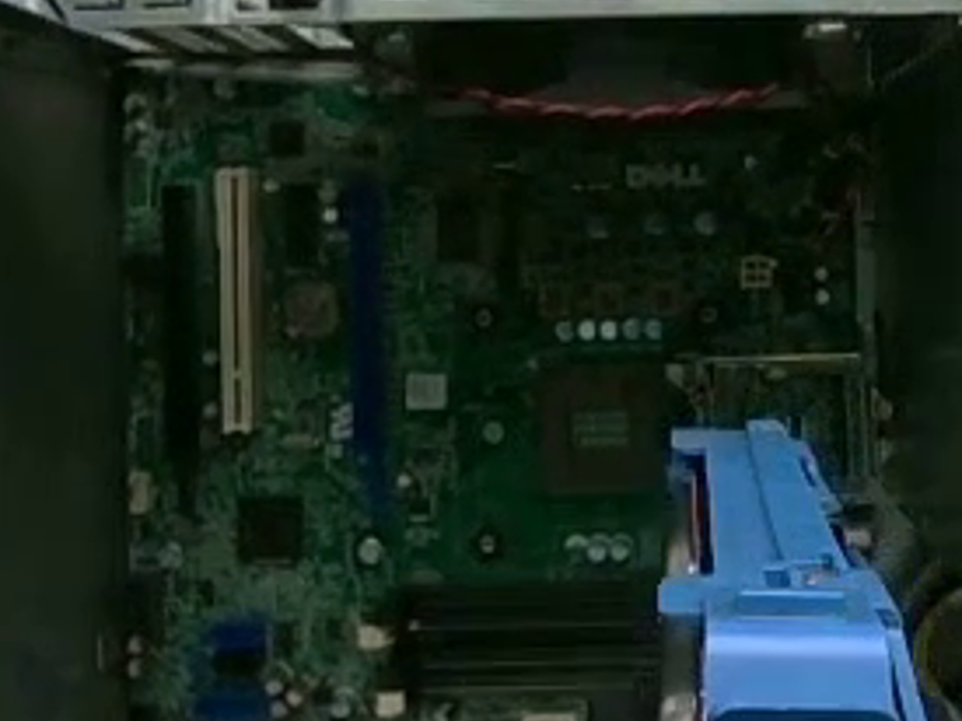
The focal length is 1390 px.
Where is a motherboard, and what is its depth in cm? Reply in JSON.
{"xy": [428, 316], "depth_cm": 46.0}
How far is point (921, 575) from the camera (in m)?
0.460
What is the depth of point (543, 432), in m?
0.459
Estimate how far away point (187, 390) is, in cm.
45.4
